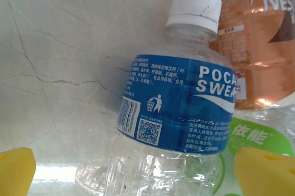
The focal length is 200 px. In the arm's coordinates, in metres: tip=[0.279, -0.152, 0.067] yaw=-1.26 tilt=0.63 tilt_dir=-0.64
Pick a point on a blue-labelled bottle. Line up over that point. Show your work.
Blue-labelled bottle: pixel (175, 107)
Where the gripper would land: (96, 128)
Gap right in the image ≈ 0.021 m
Gap up in the image ≈ 0.023 m
Image right, in the arm's axes = (cos(yaw), sin(yaw)) = (cos(-1.26), sin(-1.26)) = (0.306, -0.952)
Image up, in the arm's axes = (-sin(yaw), cos(yaw)) = (0.952, 0.306)
Move = gap right × image right + gap up × image up = 0.021 × (0.306, -0.952) + 0.023 × (0.952, 0.306) = (0.028, -0.013) m
Target = tip + move = (0.279, -0.152) + (0.028, -0.013) = (0.307, -0.165) m
Distance to move = √(0.028² + (-0.013)²) = 0.031 m
Lined up to begin with (within 0.02 m)? 0.031 ≥ 0.02, so no
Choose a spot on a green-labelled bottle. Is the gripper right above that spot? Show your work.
Green-labelled bottle: pixel (257, 138)
Where the gripper would land: (96, 128)
Gap right in the image ≈ 0.117 m
Gap up in the image ≈ -0.016 m
Image right, in the arm's axes = (cos(yaw), sin(yaw)) = (cos(-1.26), sin(-1.26)) = (0.306, -0.952)
Image up, in the arm's axes = (-sin(yaw), cos(yaw)) = (0.952, 0.306)
Move = gap right × image right + gap up × image up = 0.117 × (0.306, -0.952) + (-0.016) × (0.952, 0.306) = (0.021, -0.116) m
Target = tip + move = (0.279, -0.152) + (0.021, -0.116) = (0.300, -0.268) m
Distance to move = √(0.021² + (-0.116)²) = 0.118 m
Lined up (within 0.02 m)? 0.118 ≥ 0.02, so no
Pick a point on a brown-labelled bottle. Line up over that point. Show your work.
Brown-labelled bottle: pixel (257, 32)
Where the gripper would land: (96, 128)
Gap right in the image ≈ 0.085 m
Gap up in the image ≈ 0.063 m
Image right, in the arm's axes = (cos(yaw), sin(yaw)) = (cos(-1.26), sin(-1.26)) = (0.306, -0.952)
Image up, in the arm's axes = (-sin(yaw), cos(yaw)) = (0.952, 0.306)
Move = gap right × image right + gap up × image up = 0.085 × (0.306, -0.952) + 0.063 × (0.952, 0.306) = (0.086, -0.062) m
Target = tip + move = (0.279, -0.152) + (0.086, -0.062) = (0.365, -0.214) m
Distance to move = √(0.086² + (-0.062)²) = 0.106 m
Lined up to begin with (within 0.02 m)? 0.106 ≥ 0.02, so no
